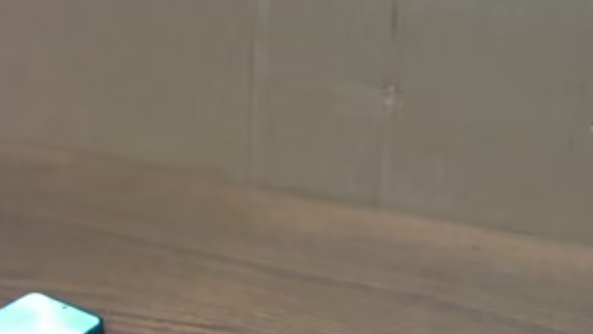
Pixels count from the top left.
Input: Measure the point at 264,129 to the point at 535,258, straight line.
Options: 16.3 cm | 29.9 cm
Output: 29.9 cm
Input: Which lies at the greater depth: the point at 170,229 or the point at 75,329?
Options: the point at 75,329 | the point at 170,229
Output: the point at 170,229
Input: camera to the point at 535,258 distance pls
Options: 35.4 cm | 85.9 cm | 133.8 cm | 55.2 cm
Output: 55.2 cm
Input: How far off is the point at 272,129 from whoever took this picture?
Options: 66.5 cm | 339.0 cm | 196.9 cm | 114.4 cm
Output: 66.5 cm
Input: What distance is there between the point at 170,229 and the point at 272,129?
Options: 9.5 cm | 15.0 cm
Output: 15.0 cm
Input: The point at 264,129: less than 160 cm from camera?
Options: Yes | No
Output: Yes
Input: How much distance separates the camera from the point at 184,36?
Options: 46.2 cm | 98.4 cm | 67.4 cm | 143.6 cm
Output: 67.4 cm
